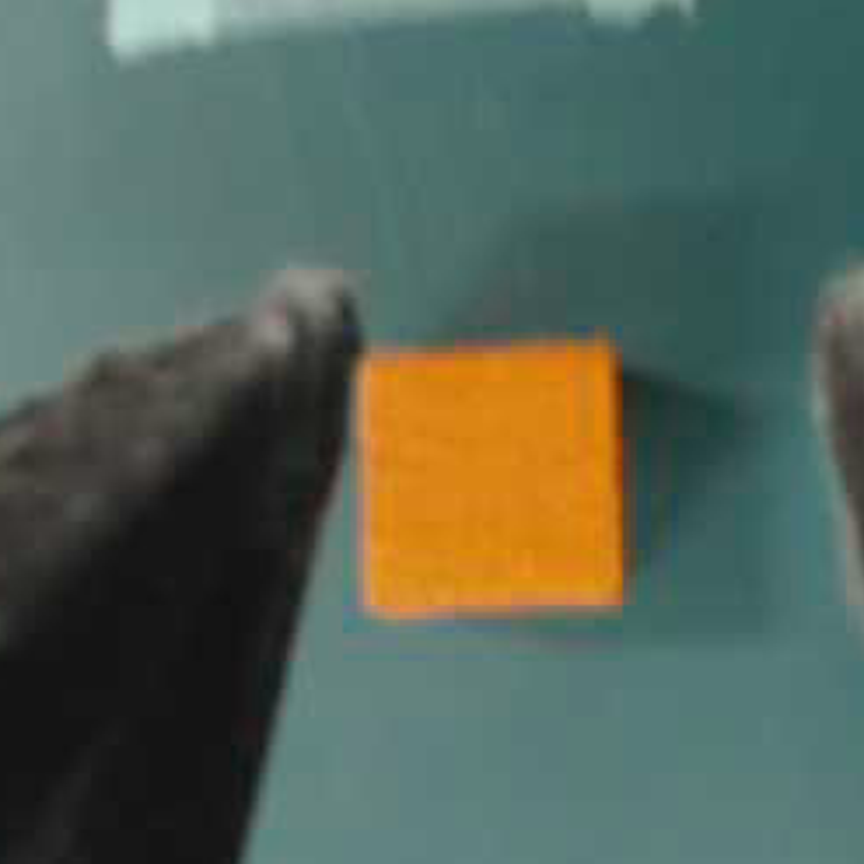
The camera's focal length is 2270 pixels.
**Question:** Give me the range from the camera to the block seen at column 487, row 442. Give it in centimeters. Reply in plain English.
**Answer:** The depth is 21 centimeters.

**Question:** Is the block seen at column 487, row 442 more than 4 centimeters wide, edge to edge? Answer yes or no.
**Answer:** no

